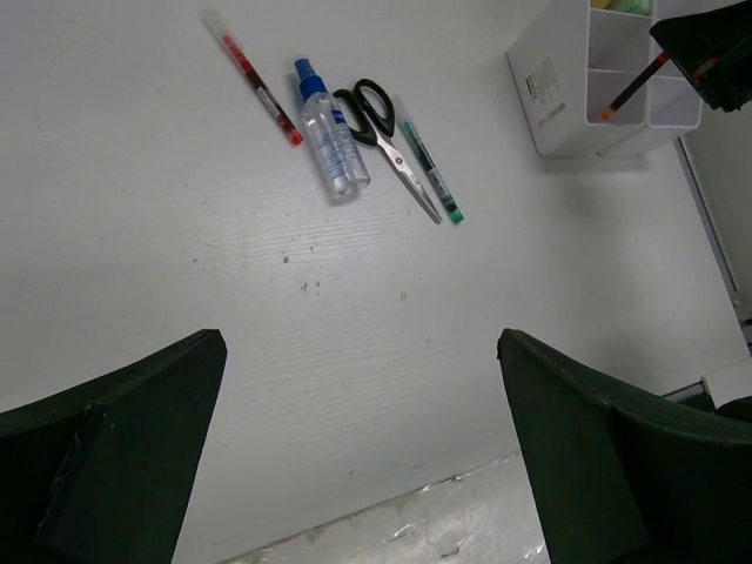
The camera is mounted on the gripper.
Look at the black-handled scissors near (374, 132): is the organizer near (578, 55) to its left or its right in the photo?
right
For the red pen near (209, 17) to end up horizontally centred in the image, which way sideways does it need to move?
right
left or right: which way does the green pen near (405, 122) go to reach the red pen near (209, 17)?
left
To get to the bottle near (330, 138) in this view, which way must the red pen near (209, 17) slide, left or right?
right
